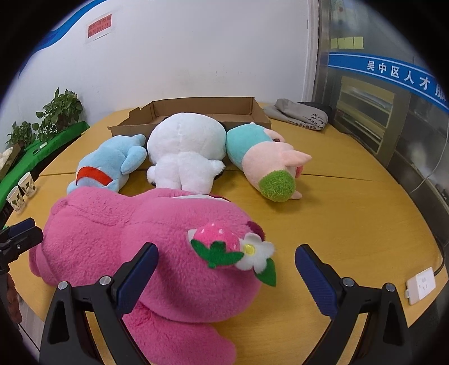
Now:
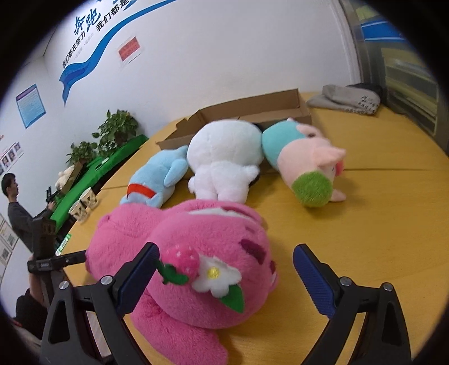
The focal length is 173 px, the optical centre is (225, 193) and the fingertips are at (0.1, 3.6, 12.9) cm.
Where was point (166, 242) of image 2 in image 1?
[169, 226]
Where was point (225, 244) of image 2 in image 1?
[237, 225]
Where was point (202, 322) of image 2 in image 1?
[216, 315]
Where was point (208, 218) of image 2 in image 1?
[207, 202]
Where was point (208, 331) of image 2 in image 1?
[211, 326]
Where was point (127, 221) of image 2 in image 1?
[95, 206]
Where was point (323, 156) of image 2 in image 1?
[292, 158]
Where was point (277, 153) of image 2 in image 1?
[244, 151]
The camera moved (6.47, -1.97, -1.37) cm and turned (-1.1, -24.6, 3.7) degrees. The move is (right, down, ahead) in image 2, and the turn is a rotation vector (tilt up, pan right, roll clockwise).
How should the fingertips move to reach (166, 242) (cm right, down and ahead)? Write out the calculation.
In image 1: (169, 226)
Lens distortion: small
Without the rotation = (169, 226) rotated by (1.1, 24.6, -3.7) degrees = (247, 222)
Shift in x = 247 - 166 = 81 px
Pixels from centre = 247 - 225 = 22 px
Depth = (focal length * move right - pixels from centre * move ahead) / shift = (173 * 6.47 - 22 * (-1.37)) / 81 = (1119.31 - (-30.14)) / 81 = 1149.45 / 81 = 14.2 cm
Right of the camera ≈ -5.2 cm
Down from the camera ≈ 4.3 cm
Offset = (right, down, depth) - fingertips = (-5.2, 4.3, 14.2) - (0.1, 3.6, 12.9) = (-5.3, 0.7, 1.3) cm
If I closed now, would that point be between the fingertips? no
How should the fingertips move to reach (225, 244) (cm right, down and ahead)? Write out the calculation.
In image 1: (237, 225)
Lens distortion: small
Without the rotation = (237, 225) rotated by (1.1, 24.6, -3.7) degrees = (321, 222)
Shift in x = 321 - 225 = 96 px
Pixels from centre = 321 - 225 = 96 px
Depth = (focal length * move right - pixels from centre * move ahead) / shift = (173 * 6.47 - 96 * (-1.37)) / 96 = (1119.31 - (-131.52)) / 96 = 1250.83 / 96 = 13.0 cm
Right of the camera = (x - centre x) * depth / focal length = (225 - 225) * 13.0 / 173 = 0.0 cm
Down from the camera = (y - centre y) * depth / focal length = (244 - 193) * 13.0 / 173 = 3.8 cm
Offset = (right, down, depth) - fingertips = (0.0, 3.8, 13.0) - (0.1, 3.6, 12.9) = (-0.1, 0.2, 0.1) cm
If I closed now, would that point be between the fingertips? yes
